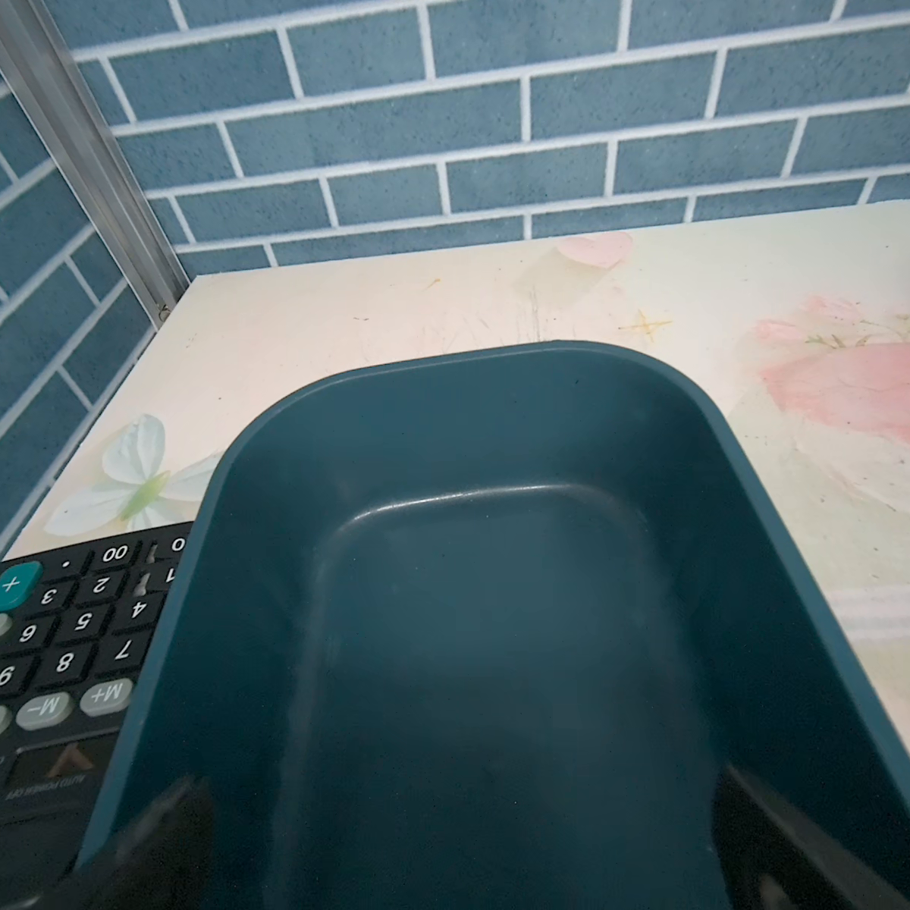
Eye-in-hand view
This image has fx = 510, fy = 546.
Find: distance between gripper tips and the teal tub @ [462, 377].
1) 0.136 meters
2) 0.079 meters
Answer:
1)
